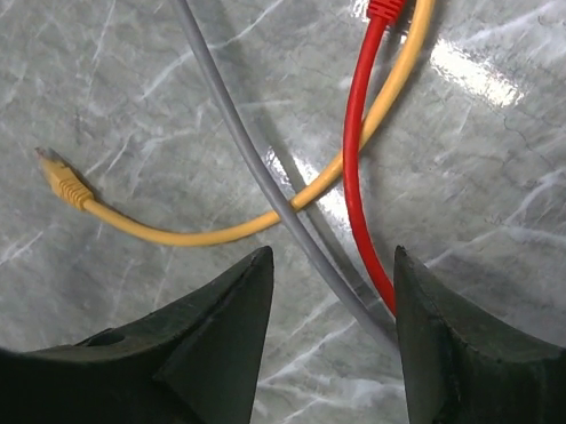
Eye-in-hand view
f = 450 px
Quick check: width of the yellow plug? 0.6 inches
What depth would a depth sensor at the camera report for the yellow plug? 8.9 inches
